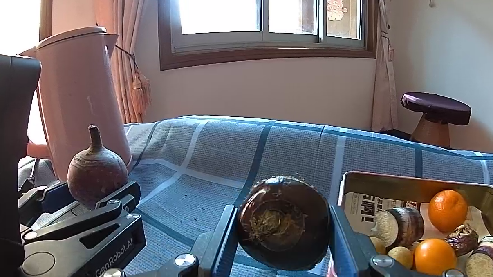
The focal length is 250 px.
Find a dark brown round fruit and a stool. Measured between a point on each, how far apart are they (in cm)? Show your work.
Dark brown round fruit: at (283, 219), depth ~ 10.3 cm
Stool: at (440, 110), depth ~ 156.7 cm
Difference across the image ~ 121.3 cm
Depth difference = 156.7 - 10.3 = 146.4 cm
Straight-line distance = sqrt(difference across the image**2 + depth difference**2) = sqrt(121.3**2 + 146.4**2) = 190.1 cm
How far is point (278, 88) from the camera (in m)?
1.486
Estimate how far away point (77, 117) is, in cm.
25.4
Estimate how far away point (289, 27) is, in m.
1.528
